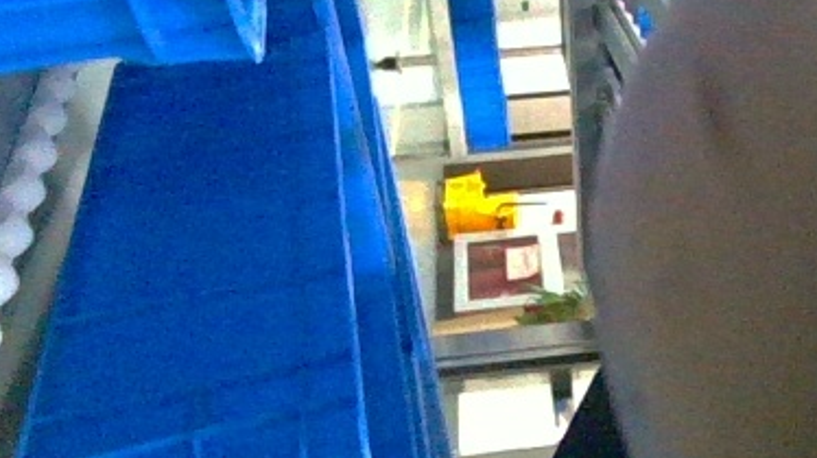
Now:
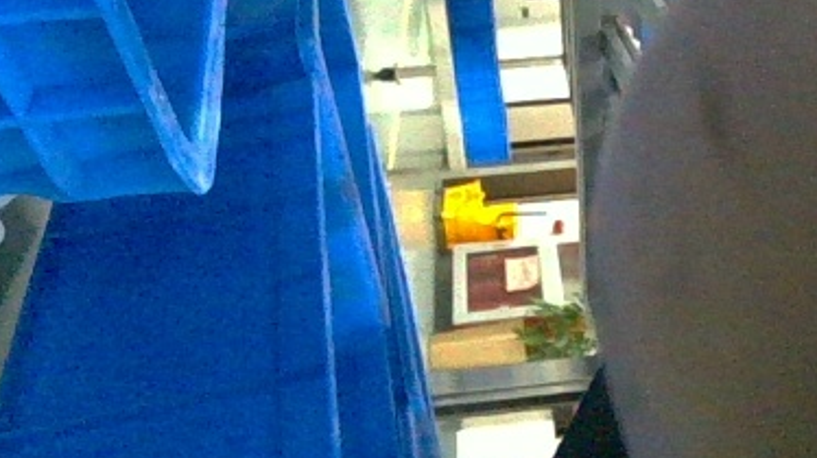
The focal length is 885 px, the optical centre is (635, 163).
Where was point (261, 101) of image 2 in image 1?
[282, 50]
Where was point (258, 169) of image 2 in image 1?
[280, 106]
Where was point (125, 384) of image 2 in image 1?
[169, 280]
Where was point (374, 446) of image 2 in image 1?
[383, 374]
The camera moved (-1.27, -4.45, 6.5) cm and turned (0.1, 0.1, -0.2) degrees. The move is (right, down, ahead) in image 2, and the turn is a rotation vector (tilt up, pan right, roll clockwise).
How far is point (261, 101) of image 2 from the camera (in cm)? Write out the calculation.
Same point in image 1: (282, 50)
Lens distortion: small
With the camera's turn undone = (282, 50) rotated by (-0.1, -0.1, 0.2) degrees = (281, 50)
Shift in y = 50 - 101 = -51 px
Pixels from centre = 50 - 163 = -113 px
Depth = (focal length * move down - pixels from centre * move ahead) / shift = (885 * (-4.45) - (-113) * 6.5) / (-51) = (-3938.25 - (-734.5)) / (-51) = -3203.75 / (-51) = 62.8 cm
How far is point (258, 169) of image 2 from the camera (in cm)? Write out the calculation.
Same point in image 1: (280, 106)
Lens distortion: small
With the camera's turn undone = (280, 106) rotated by (-0.1, -0.1, 0.2) degrees = (278, 106)
Shift in y = 106 - 169 = -63 px
Pixels from centre = 106 - 163 = -57 px
Depth = (focal length * move down - pixels from centre * move ahead) / shift = (885 * (-4.45) - (-57) * 6.5) / (-63) = (-3938.25 - (-370.5)) / (-63) = -3567.75 / (-63) = 56.6 cm
